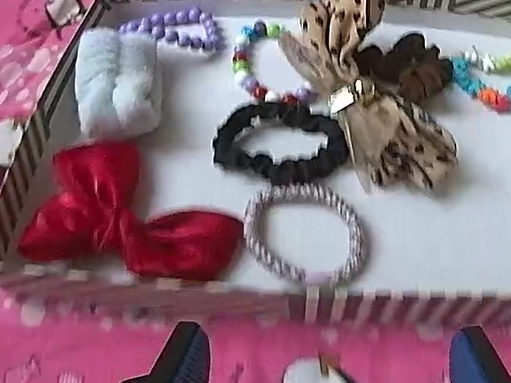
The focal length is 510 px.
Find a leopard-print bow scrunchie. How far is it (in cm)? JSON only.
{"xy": [396, 142], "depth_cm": 26.0}
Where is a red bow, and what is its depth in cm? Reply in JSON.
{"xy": [87, 220], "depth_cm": 22.6}
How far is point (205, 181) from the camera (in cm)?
26.6
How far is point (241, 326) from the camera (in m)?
0.225
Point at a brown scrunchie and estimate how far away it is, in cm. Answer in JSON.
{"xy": [414, 67], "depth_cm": 29.2}
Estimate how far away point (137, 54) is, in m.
0.273
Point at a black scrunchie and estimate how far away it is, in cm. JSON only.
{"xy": [294, 115], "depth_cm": 28.4}
